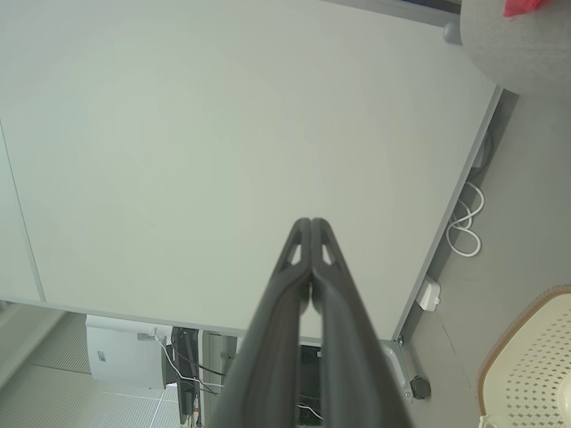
**Could you estimate how far the spot at [103, 185] is from the camera (centimeters)? Digits only.**
78.5

**Say how much deeper the spot at [426, 295] sits than the spot at [480, 311]. (Unit: centimeters) Digits only.**
21.2

**does the spot at [516, 311] sit closer to the lens than the spot at [62, 297] does**
yes

**What depth would a depth sensor at the camera report for the spot at [84, 233] (centimeters)? Digits only.**
86.0

